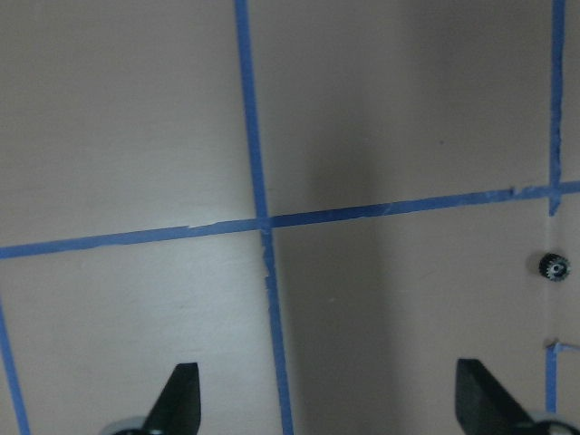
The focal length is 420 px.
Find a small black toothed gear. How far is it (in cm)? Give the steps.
Pixel: (555, 266)
Opposite edges: (549, 278), (560, 256)
Size in the image = √((560 - 549)² + (278 - 256)²) = 25 px
True size ≈ 2.1 cm
Depth = focal length × true size / size in the image = 420 × 2.1 / 25 = 35.3 cm
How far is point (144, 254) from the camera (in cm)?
35.9
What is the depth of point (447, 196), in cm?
35.1
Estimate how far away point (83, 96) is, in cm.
33.5
